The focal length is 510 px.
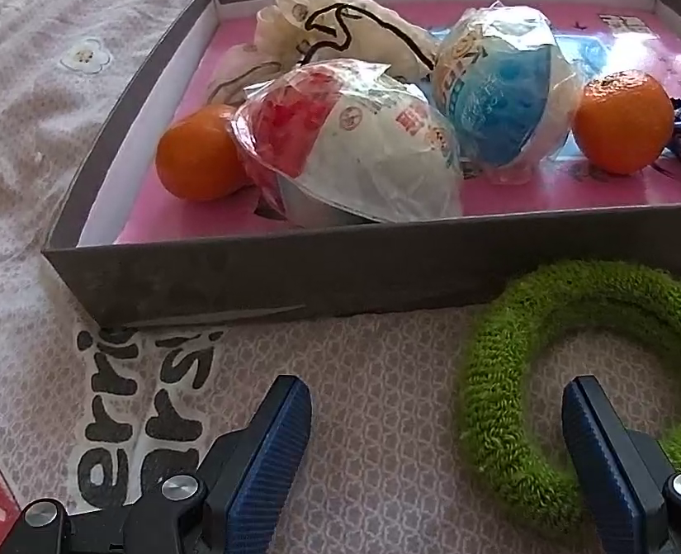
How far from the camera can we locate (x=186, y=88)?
24.0 centimetres

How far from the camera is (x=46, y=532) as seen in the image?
67 mm

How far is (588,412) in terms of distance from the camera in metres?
0.093

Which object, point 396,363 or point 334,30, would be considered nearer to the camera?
point 396,363

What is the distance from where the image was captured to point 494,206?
163mm

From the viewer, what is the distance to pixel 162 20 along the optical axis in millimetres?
293

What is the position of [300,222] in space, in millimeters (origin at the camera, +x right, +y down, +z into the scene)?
(-11, -15, 139)

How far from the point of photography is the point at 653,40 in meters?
0.235

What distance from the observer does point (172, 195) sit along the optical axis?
187mm

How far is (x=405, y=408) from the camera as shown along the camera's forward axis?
0.414 feet

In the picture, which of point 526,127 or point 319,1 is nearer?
point 526,127

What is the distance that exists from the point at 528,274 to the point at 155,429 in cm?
10.9

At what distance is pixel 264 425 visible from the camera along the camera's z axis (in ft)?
0.321

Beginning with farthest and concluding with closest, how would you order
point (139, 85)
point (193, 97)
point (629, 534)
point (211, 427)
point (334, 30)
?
point (193, 97)
point (139, 85)
point (334, 30)
point (211, 427)
point (629, 534)

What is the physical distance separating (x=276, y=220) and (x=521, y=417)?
0.104 metres

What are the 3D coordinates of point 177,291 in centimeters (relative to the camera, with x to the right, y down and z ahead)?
(-4.7, 0.4, 14.3)

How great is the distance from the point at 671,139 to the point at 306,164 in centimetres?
14.2

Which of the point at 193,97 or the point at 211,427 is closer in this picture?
the point at 211,427

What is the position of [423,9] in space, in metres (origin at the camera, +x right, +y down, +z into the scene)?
(0.044, -0.158, 0.270)

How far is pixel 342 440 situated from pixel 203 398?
0.040 metres

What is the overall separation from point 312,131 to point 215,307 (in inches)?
2.30

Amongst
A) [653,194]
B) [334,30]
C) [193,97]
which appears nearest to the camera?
[653,194]
